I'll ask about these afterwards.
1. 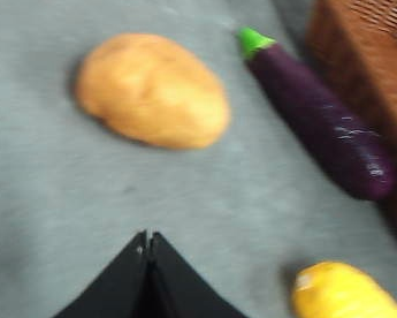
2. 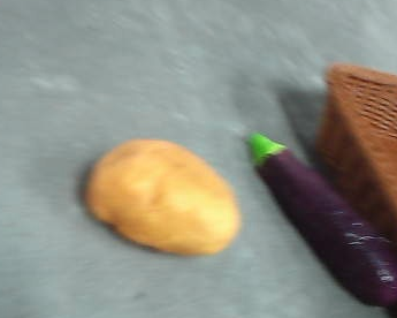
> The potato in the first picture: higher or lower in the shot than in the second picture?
higher
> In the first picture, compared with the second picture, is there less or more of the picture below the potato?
more
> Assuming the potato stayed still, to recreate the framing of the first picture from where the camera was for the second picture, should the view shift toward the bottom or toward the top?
toward the bottom
